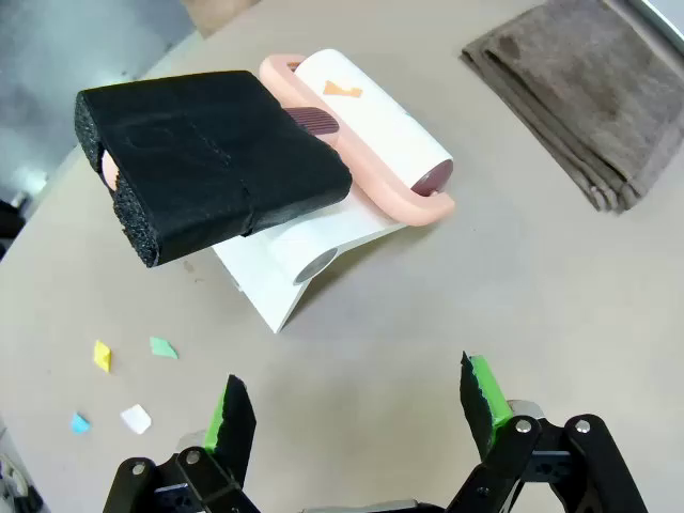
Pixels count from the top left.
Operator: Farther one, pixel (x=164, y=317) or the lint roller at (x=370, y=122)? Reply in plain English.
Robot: Pixel (x=164, y=317), by depth.
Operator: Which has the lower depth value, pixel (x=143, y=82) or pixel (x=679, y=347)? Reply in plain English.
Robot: Going with pixel (x=143, y=82).
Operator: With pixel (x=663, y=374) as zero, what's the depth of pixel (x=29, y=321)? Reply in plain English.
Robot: It's 0.064 m deeper.
